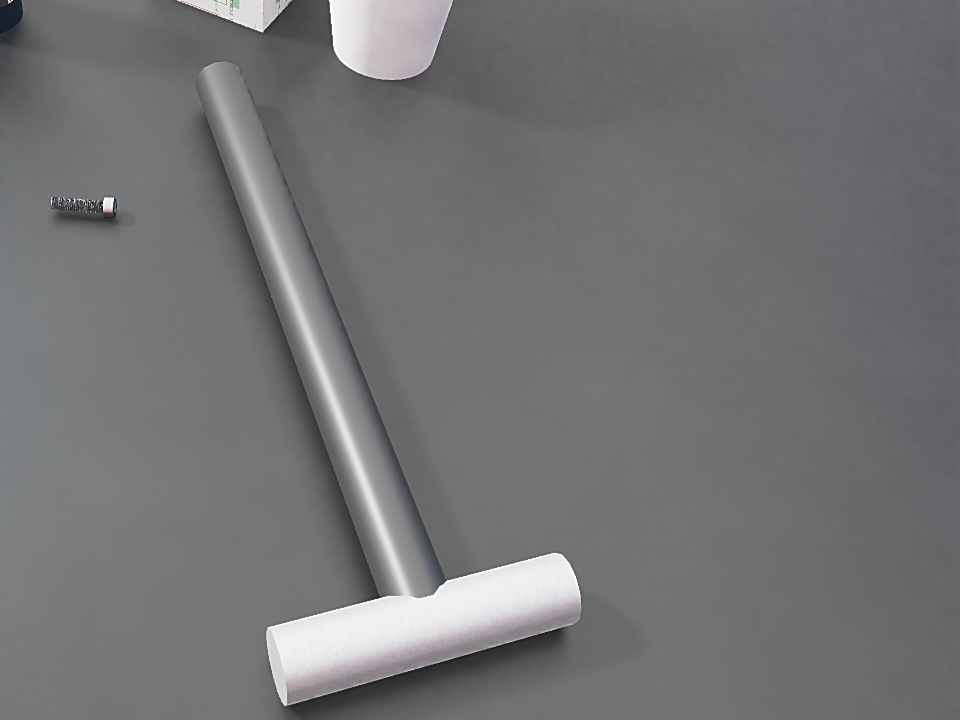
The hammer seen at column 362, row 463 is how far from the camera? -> 0.461 m.
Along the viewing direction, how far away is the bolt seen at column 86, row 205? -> 0.548 m.
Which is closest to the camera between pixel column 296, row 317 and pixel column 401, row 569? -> Pixel column 401, row 569.
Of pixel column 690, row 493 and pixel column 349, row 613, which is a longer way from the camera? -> Pixel column 690, row 493.
